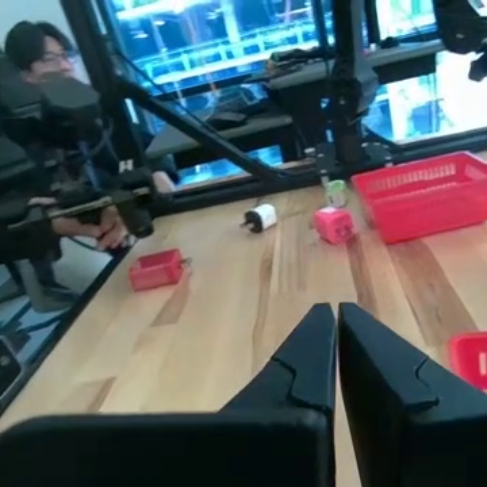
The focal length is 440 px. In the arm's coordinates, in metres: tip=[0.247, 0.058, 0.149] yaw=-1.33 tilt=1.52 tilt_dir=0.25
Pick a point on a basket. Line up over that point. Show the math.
Basket: pixel (429, 196)
Going straight down, the gripper lands: below the image
Offset right in the image ≈ 0.106 m
Offset up in the image ≈ 0.361 m
Image right, in the arm's axes = (cos(yaw), sin(yaw)) = (cos(-1.33), sin(-1.33)) = (0.238, -0.971)
Image up, in the arm's axes = (-sin(yaw), cos(yaw)) = (0.971, 0.238)
Move = offset right * image right + offset up * image up = 0.106 * (0.238, -0.971) + 0.361 * (0.971, 0.238) = (0.376, -0.017) m
Goal = tip + move = (0.247, 0.058) + (0.376, -0.017) = (0.623, 0.041) m
Length of the move = sqrt(0.376^2 + (-0.017)^2) = 0.376 m
Lined up before the move (within 0.02 m)? 0.376 >= 0.02, so no
